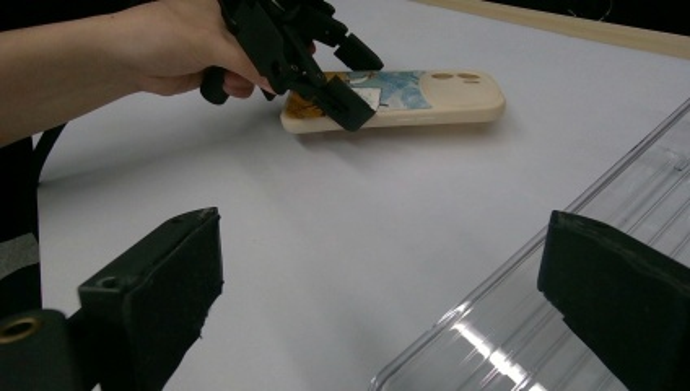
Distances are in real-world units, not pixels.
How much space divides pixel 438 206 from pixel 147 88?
25.0 centimetres

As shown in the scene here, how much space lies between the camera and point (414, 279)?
193mm

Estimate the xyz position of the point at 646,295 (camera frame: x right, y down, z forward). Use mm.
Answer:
(55, 18, 64)

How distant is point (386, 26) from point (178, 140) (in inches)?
10.84

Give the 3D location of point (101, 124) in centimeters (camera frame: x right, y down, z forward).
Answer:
(-27.5, -8.0, 39.8)

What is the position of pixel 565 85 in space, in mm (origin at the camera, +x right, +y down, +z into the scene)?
(180, -89, 286)

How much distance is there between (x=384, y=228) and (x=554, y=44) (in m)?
0.262

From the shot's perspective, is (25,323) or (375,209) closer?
(25,323)

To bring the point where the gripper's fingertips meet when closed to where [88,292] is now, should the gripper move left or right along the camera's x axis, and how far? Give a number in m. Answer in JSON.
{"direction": "left", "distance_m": 0.050}

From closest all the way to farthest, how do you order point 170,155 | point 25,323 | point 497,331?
point 25,323 < point 497,331 < point 170,155

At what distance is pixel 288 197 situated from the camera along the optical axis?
0.843 ft

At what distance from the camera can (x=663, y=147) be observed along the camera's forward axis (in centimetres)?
22.3

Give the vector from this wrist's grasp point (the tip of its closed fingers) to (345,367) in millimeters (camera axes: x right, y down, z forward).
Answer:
(-8, 76, 57)

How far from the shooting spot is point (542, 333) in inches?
6.38

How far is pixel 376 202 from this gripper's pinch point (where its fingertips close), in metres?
0.126

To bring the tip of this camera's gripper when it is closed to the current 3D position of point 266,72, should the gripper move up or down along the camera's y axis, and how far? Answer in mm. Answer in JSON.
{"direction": "up", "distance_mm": 87}

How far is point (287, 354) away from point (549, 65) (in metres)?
0.313

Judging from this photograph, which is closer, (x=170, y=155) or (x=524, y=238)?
(x=524, y=238)

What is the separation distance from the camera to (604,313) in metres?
0.073

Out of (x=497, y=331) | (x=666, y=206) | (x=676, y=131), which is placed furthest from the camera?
(x=676, y=131)

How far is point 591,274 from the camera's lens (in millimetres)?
75

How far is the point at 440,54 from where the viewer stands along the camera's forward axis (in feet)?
1.173

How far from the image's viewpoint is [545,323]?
0.541 feet

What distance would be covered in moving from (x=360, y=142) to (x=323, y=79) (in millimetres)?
67

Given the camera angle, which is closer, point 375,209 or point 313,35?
point 375,209

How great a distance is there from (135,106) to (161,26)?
0.196 metres

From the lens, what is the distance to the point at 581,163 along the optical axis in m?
0.227
